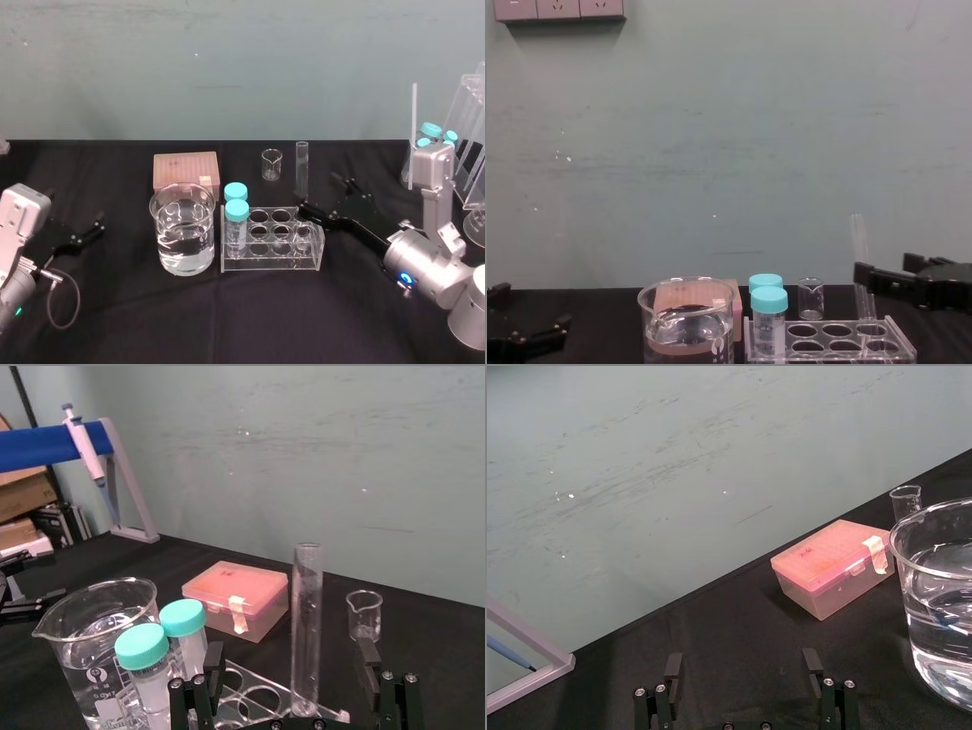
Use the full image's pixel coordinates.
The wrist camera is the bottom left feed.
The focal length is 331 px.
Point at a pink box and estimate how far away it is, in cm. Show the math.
Location: (222, 583)
Edges: (228, 633), (242, 564)
Span in pixels = sqrt((242 - 228)^2 + (633 - 564)^2) = 70 px
Real span: about 9.7 cm
Distance from the camera = focal length * real span / span in pixels = 331 * 9.7 / 70 = 45.9 cm
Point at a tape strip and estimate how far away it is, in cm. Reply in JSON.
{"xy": [240, 615], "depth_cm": 39.3}
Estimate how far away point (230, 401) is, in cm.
87.7
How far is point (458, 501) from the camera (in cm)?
64.0
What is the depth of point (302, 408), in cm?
76.3
